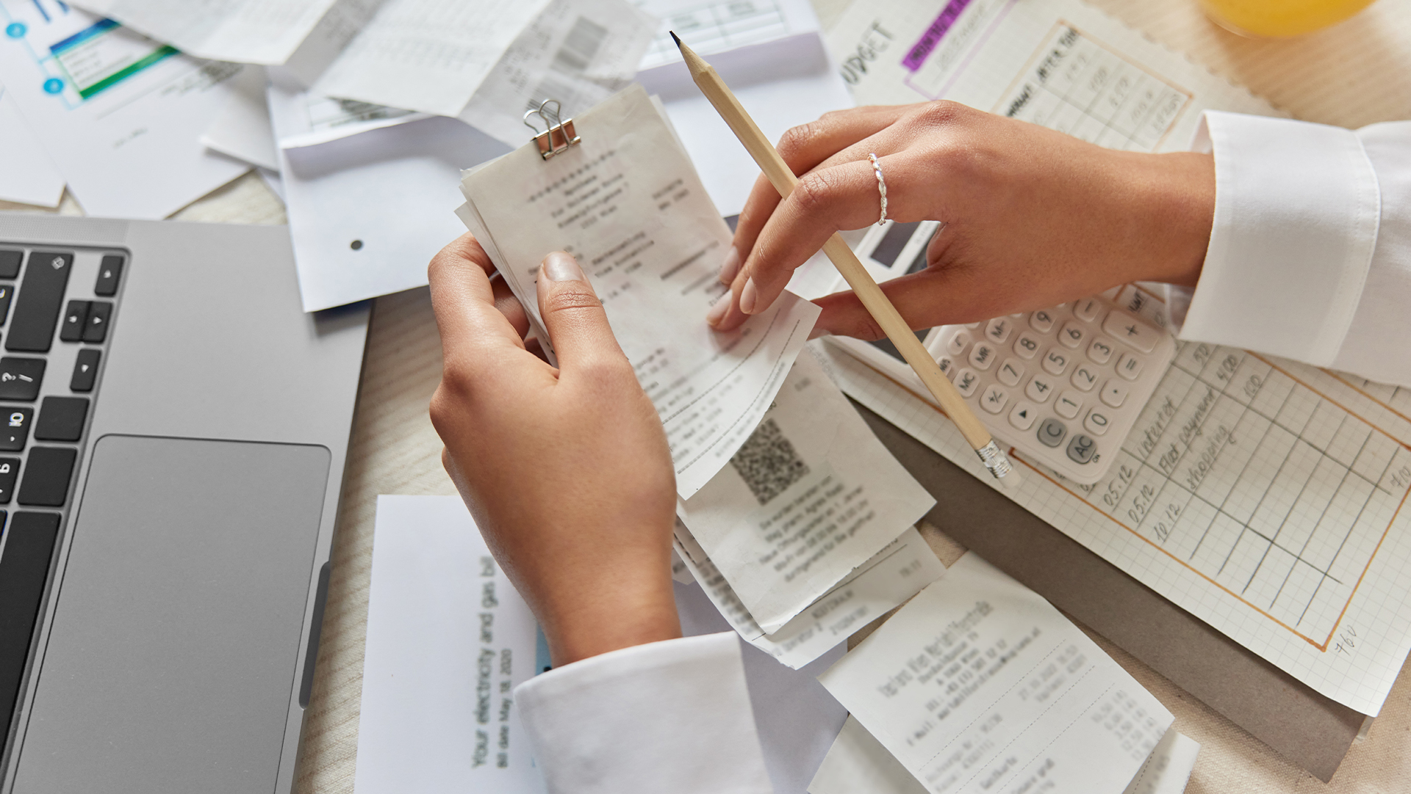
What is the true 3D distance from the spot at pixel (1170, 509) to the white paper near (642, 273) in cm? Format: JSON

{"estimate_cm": 20.8}

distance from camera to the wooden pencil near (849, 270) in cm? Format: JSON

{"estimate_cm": 31.7}

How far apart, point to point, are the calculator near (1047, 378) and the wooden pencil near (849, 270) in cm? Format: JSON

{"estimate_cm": 9.6}

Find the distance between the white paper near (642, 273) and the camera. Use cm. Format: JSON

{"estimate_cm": 32.7}

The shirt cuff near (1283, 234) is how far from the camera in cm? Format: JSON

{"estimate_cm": 34.4}

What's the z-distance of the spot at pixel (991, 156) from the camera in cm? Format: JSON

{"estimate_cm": 32.8}

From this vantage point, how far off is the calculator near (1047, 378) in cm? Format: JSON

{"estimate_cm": 35.9}

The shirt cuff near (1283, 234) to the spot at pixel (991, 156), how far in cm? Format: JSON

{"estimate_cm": 11.3}

